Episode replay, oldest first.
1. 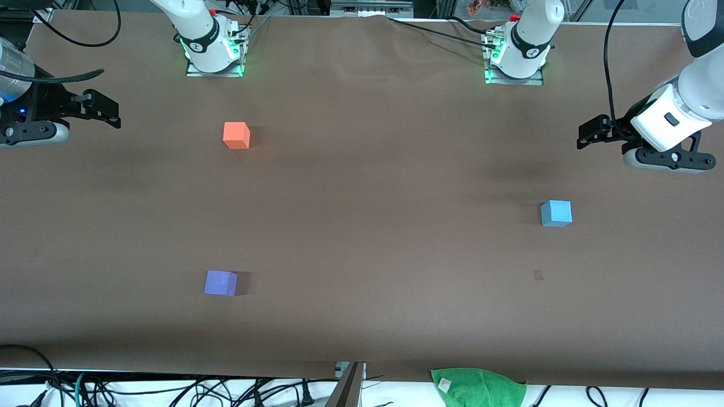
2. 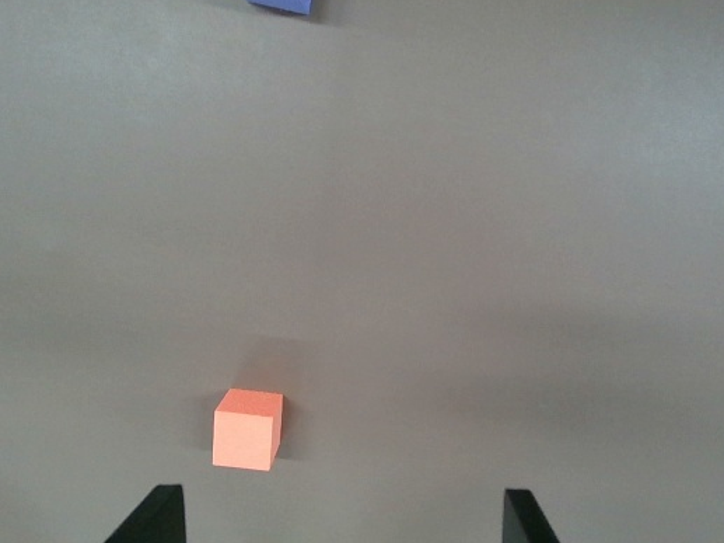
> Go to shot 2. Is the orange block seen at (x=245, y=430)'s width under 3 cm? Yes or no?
No.
